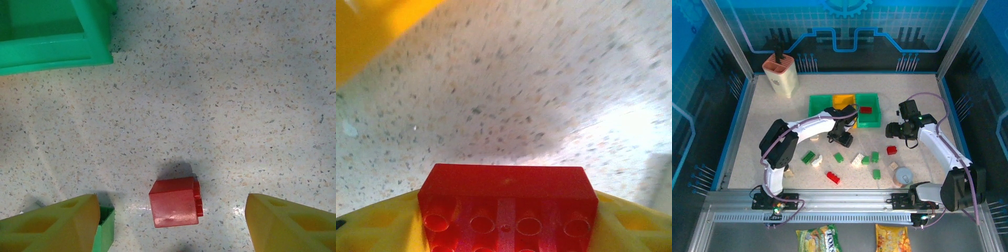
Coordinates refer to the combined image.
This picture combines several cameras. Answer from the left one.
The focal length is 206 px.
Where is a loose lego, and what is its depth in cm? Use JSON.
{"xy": [176, 202], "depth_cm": 17.3}
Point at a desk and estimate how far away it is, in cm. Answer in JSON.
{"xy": [236, 105], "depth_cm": 18.8}
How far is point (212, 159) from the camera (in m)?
0.20
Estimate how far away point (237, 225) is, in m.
0.20
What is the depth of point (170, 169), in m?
0.20
